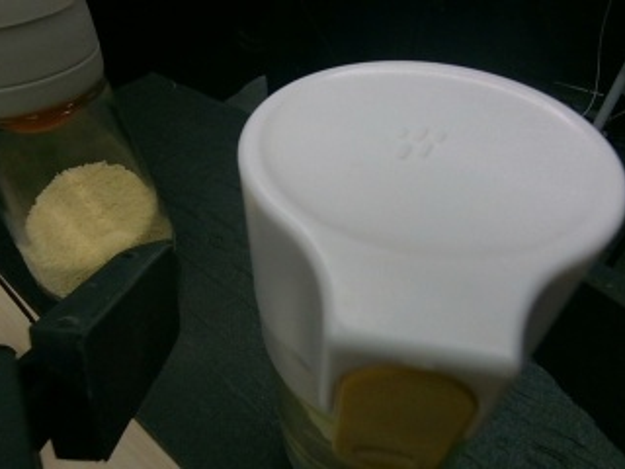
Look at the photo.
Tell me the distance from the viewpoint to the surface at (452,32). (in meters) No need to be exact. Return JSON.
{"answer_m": 1.99}
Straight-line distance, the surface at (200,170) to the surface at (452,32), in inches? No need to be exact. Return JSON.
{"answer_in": 82}
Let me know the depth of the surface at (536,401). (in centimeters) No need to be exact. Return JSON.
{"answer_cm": 17}
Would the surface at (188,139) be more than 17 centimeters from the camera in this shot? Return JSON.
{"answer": true}
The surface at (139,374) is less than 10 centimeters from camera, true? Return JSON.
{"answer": true}
